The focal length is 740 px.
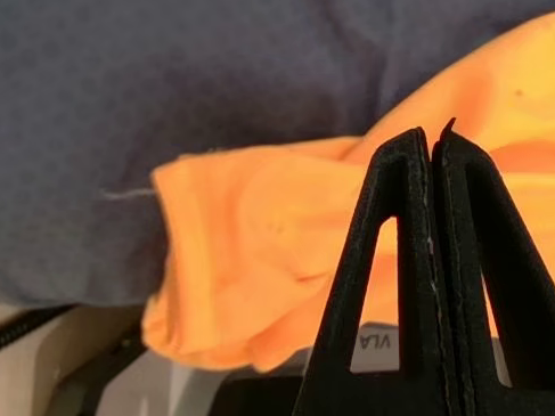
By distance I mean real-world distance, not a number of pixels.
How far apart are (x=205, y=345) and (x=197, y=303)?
16 mm

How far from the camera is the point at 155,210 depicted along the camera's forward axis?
280 mm

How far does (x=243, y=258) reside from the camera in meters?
0.23

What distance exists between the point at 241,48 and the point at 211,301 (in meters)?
0.09

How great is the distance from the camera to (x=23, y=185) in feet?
0.85

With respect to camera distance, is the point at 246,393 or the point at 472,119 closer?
the point at 472,119

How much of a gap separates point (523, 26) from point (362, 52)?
0.232ft

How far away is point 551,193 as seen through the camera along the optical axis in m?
0.29

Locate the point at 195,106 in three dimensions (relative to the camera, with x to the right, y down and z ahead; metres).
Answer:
(-0.028, -0.035, 0.262)

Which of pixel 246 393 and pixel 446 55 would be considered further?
pixel 246 393

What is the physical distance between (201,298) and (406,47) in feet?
0.41

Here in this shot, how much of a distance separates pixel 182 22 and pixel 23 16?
49 millimetres

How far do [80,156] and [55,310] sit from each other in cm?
58.6

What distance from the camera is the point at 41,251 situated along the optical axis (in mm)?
285

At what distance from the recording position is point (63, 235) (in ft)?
0.91

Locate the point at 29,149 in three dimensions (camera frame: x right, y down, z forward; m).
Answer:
(-0.081, -0.019, 0.255)

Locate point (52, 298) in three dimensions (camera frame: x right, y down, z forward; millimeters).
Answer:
(-93, 38, 324)

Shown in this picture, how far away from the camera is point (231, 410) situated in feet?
2.12

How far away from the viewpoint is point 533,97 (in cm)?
28.1

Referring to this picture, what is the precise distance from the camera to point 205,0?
25.1cm
